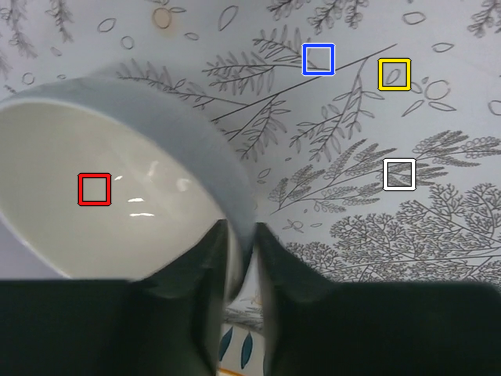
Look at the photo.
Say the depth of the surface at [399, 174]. Estimated at 0.145 m.
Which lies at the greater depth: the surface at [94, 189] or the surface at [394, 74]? My answer is the surface at [94, 189].
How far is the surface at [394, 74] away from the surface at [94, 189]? 0.148 m
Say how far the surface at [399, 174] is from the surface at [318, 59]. The distance is about 0.066 m.
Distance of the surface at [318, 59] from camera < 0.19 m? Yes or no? Yes.
